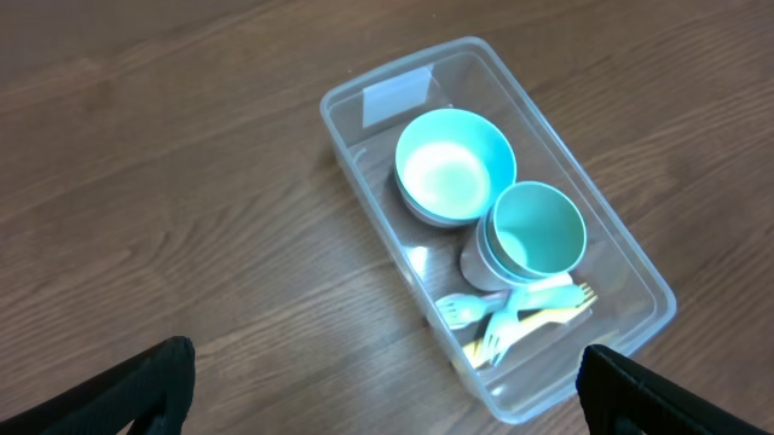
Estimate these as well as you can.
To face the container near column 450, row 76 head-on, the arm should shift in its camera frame up.
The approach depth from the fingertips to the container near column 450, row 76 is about 379 mm.
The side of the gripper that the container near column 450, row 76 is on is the right.
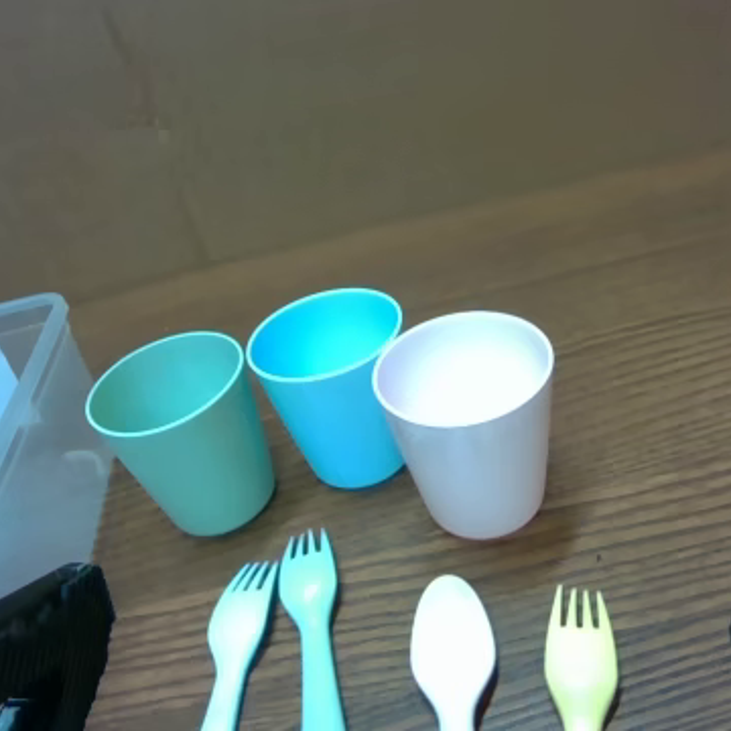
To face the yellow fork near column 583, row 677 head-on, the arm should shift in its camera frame down.
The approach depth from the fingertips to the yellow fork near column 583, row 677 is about 94 mm.
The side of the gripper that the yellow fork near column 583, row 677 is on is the right.
